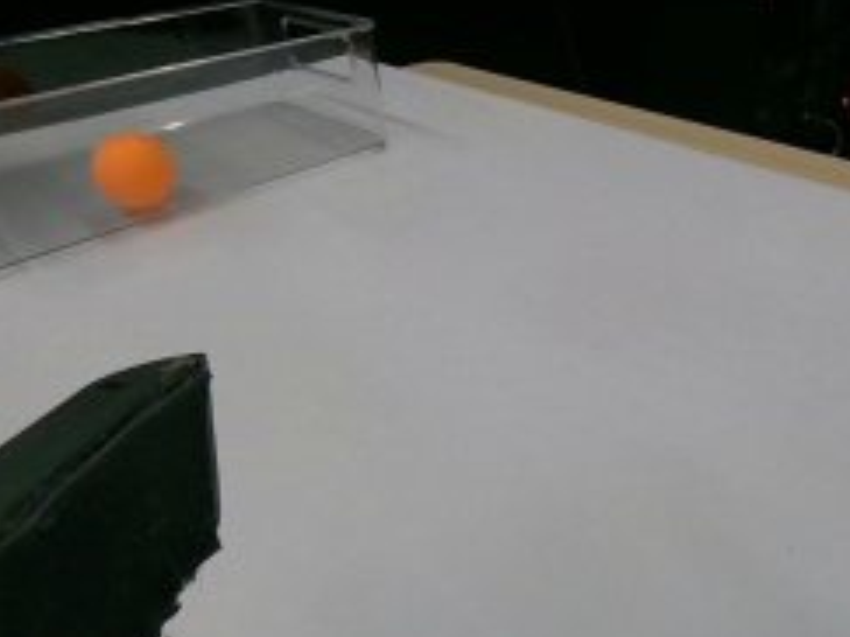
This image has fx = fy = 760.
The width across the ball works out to 4 cm.
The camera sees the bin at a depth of 43 cm.
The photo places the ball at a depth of 39 cm.
